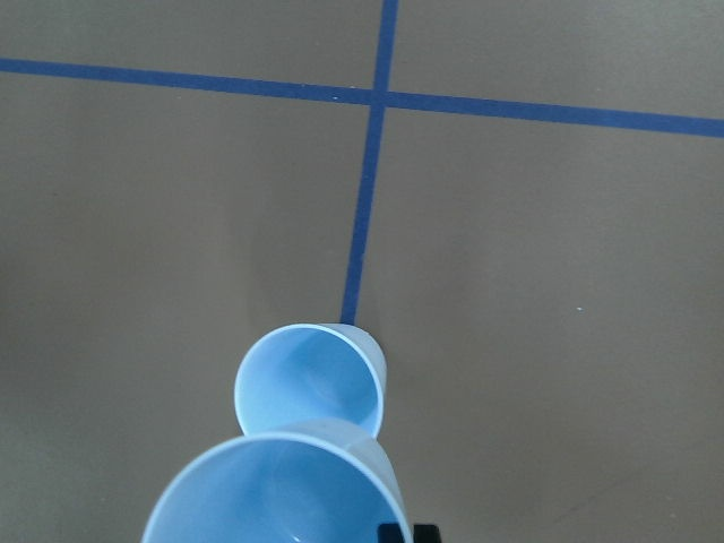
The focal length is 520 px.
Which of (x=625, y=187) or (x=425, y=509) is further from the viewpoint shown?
(x=425, y=509)

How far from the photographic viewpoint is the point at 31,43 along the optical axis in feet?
1.267

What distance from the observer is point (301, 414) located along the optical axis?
31.9 centimetres

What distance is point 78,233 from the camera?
0.382 meters

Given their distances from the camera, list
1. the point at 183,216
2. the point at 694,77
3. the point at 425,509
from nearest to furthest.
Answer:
the point at 694,77 < the point at 425,509 < the point at 183,216

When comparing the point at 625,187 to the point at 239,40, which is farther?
the point at 239,40

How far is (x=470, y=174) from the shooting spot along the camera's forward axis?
325 mm

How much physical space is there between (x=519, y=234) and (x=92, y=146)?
12.03 inches

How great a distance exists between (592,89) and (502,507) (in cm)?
26.1

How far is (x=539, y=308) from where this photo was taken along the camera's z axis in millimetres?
319

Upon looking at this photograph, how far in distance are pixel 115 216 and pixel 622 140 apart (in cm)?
34.0

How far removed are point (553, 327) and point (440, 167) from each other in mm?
120

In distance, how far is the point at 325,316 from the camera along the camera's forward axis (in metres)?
0.346

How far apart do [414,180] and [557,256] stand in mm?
99

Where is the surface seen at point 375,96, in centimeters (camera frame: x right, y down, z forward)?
(0.8, -11.1, 33.6)

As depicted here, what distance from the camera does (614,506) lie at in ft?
1.025

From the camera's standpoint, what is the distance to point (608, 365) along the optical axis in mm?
312

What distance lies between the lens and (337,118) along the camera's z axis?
0.341 metres

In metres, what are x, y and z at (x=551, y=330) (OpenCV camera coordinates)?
(0.115, 0.037, 0.318)

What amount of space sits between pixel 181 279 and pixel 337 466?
20.1 centimetres

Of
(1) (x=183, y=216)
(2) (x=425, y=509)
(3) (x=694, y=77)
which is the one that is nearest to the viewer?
(3) (x=694, y=77)

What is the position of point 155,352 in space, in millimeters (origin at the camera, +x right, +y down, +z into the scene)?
(-147, 59, 371)

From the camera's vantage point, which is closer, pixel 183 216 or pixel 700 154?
pixel 700 154
